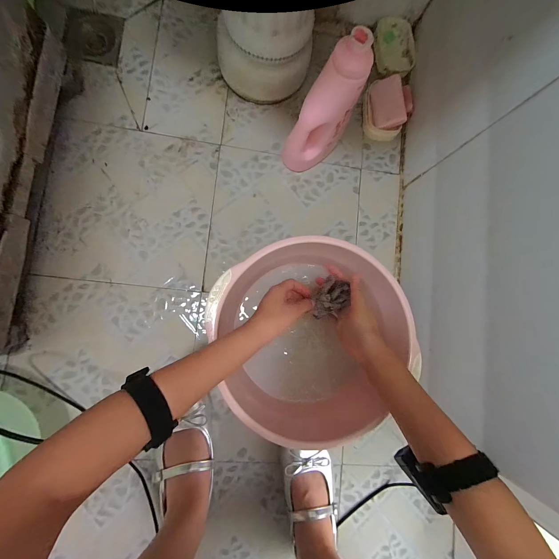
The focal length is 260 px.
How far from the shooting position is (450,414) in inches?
14.30

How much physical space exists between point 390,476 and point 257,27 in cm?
81.5

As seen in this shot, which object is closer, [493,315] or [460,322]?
[493,315]

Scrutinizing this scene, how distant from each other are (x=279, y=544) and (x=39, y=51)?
2.994 ft

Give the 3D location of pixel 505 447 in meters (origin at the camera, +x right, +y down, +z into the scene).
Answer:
(0.256, 0.191, 0.289)

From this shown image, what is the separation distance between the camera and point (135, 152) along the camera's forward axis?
48.7 cm

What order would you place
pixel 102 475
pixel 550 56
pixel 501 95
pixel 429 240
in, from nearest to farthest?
pixel 102 475, pixel 550 56, pixel 501 95, pixel 429 240

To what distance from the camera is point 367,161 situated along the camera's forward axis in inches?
21.87

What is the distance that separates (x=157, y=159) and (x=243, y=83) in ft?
0.72

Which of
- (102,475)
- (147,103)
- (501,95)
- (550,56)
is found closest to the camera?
(102,475)

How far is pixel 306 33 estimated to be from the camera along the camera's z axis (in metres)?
0.43

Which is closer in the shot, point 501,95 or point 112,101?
point 501,95

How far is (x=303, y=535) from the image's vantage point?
394 millimetres

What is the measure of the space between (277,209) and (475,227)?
328 mm

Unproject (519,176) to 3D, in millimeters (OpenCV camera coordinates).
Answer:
(290, -125, 308)

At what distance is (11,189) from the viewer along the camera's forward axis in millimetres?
372

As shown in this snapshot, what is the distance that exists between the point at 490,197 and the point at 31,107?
2.217ft

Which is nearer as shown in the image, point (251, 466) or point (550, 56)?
point (550, 56)

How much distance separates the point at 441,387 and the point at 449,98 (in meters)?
0.48

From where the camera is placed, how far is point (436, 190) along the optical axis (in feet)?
1.49

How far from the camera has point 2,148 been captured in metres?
0.35

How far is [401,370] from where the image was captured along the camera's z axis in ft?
1.09

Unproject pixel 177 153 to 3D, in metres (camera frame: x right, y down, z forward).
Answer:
(-0.200, -0.246, 0.500)
